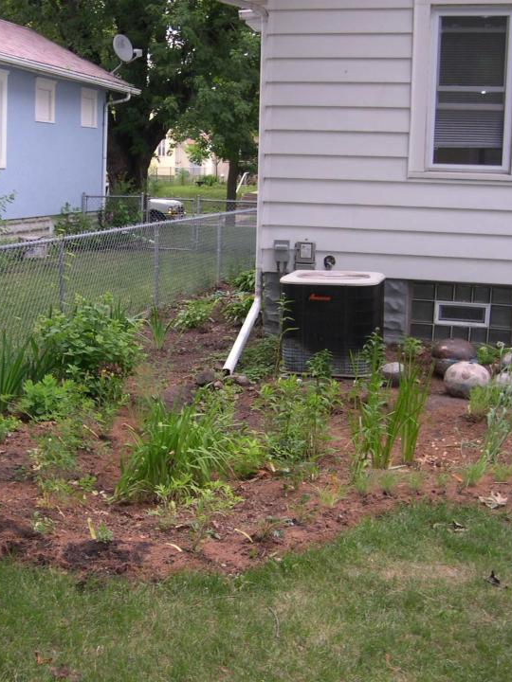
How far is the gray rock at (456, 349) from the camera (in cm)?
764.5
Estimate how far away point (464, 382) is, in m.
6.97
